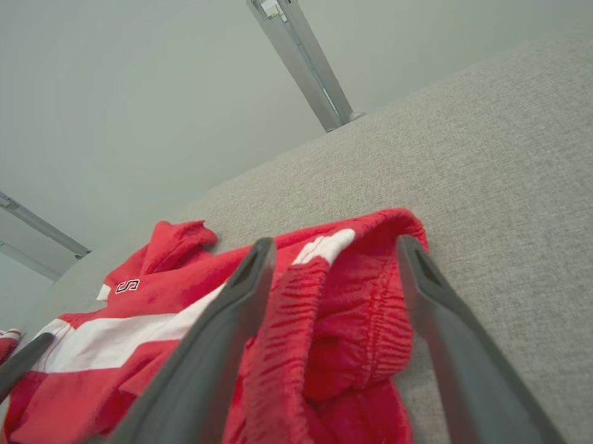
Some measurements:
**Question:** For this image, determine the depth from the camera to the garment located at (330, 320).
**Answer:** approx. 4.5 in

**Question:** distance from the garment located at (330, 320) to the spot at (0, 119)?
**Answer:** approx. 40.5 in

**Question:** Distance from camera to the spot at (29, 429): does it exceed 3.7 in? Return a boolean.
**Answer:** true

